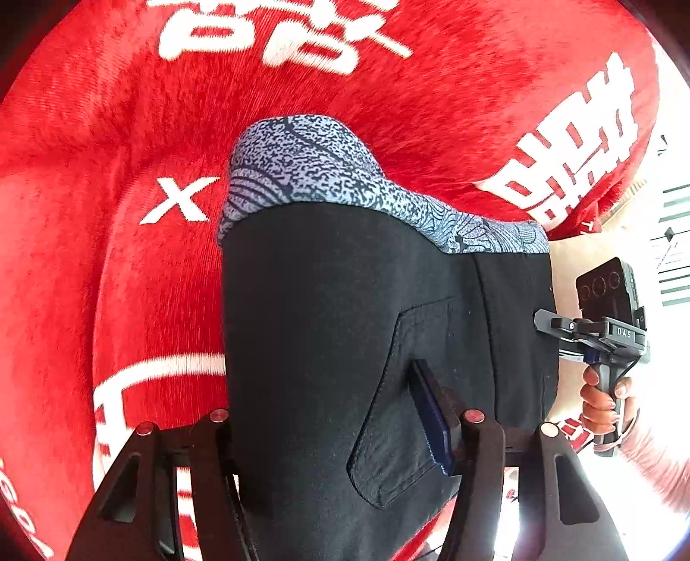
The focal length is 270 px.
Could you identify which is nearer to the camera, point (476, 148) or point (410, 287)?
point (410, 287)

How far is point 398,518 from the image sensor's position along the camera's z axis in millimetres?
84

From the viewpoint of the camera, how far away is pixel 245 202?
80 mm

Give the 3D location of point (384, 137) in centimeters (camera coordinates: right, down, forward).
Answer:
(2.8, -12.1, 18.1)

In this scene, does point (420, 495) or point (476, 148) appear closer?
point (420, 495)

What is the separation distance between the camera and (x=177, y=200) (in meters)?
0.17

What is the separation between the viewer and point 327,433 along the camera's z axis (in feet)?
0.24

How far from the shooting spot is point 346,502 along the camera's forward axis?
0.236 ft

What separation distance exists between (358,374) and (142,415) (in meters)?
0.17

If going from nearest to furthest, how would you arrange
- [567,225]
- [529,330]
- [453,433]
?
1. [453,433]
2. [529,330]
3. [567,225]

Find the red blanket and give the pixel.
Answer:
(108, 281)

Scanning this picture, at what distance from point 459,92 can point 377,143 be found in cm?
7.9

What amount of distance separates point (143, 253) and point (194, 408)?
11.9cm

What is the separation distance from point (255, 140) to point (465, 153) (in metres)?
0.20

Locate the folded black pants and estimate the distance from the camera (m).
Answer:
(328, 337), 0.077 m

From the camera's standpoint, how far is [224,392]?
159mm

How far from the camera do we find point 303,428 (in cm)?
7.0

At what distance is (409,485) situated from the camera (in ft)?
0.29

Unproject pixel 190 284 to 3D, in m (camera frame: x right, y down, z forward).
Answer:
(-0.113, -0.007, 0.167)
